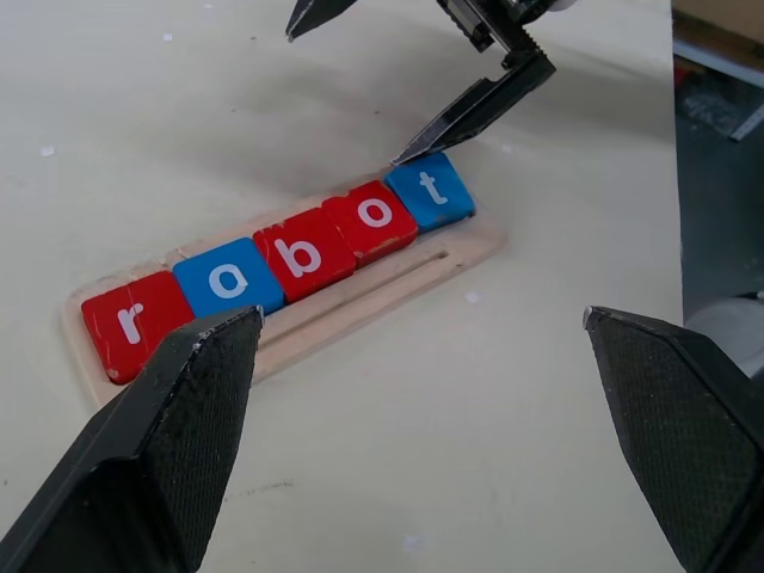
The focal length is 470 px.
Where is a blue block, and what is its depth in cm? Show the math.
Position in the image: (427, 185)
Opposite edges: (411, 162), (448, 222)
Size in the image = sqrt((448 - 411)**2 + (222 - 162)**2) = 70 px
Physical size ~ 3.3 cm
Depth = focal length * physical size / size in the image = 470 * 3.3 / 70 = 22.2 cm
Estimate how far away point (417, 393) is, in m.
0.170
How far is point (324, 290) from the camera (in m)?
0.183
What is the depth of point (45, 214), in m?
0.176
